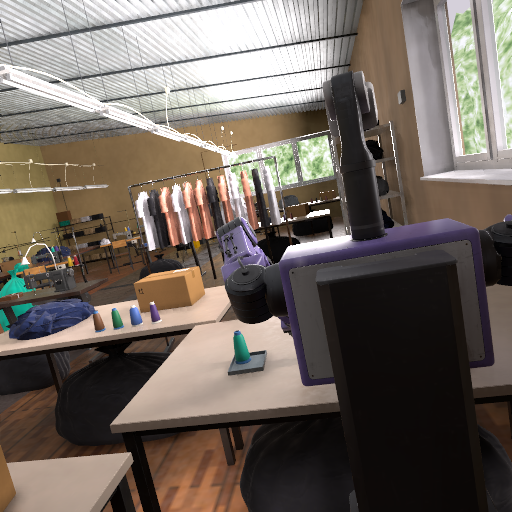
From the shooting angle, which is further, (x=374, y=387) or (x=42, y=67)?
(x=42, y=67)

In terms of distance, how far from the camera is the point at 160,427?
1.295 m

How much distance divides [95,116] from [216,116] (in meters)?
3.469

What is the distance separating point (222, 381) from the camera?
1467 mm

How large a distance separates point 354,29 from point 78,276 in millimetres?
9605

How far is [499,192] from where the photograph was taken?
2058mm

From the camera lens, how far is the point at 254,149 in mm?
13975

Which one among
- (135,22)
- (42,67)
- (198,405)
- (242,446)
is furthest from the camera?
(42,67)

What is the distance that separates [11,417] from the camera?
135.09 inches

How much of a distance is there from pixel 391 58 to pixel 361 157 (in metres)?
3.929

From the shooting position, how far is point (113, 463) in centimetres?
111.1

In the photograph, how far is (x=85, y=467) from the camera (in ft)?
3.670

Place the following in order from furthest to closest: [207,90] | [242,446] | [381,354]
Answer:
[207,90] > [242,446] > [381,354]

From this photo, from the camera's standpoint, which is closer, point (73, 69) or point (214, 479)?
point (214, 479)

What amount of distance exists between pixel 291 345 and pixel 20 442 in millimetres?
2441

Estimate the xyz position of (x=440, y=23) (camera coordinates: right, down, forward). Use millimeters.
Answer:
(1414, -1782, 3222)

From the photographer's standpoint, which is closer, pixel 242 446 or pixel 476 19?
pixel 242 446

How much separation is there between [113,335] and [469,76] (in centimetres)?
1388.7

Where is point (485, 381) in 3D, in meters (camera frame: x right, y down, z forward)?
(0.620, 0.339, 1.135)

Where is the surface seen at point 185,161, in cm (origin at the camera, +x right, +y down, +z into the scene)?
(-237.8, -318.8, 1417.9)

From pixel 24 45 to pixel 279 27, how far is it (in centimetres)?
333.3

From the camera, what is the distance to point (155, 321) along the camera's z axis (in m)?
2.390

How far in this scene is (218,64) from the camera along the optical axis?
7.097 m
